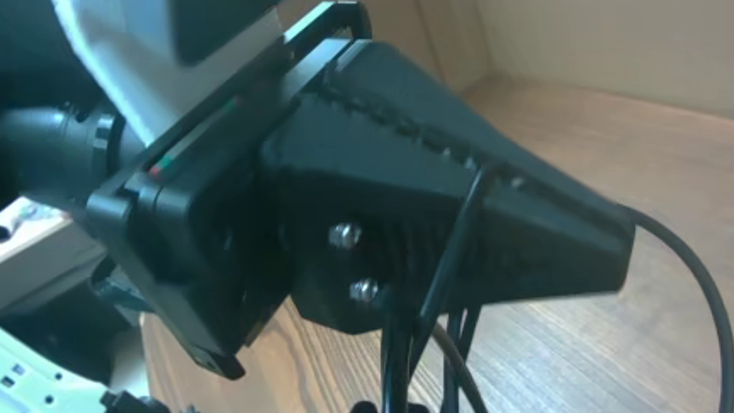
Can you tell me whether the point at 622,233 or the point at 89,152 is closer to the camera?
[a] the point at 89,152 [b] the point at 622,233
b
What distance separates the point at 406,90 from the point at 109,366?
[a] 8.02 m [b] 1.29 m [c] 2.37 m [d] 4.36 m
c
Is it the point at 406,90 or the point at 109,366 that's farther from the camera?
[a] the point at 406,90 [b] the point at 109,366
b
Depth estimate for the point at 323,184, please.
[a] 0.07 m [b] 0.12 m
b
